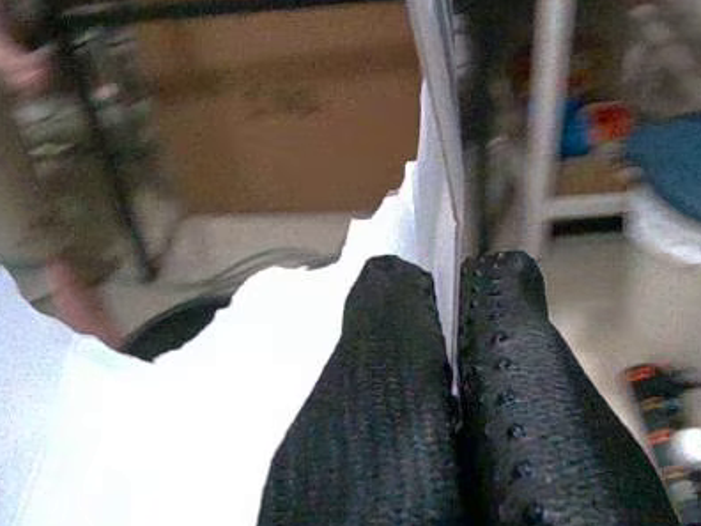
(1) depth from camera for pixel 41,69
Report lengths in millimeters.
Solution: Approximately 896 mm.
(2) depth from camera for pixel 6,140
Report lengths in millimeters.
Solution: Approximately 990 mm.
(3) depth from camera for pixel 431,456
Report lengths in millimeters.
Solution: Approximately 57 mm.
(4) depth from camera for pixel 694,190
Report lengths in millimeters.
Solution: Approximately 785 mm.
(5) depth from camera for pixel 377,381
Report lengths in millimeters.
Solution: Approximately 63 mm.
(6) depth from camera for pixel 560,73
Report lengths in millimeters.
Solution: Approximately 915 mm.
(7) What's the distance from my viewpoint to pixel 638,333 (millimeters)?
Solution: About 954 mm from the camera.
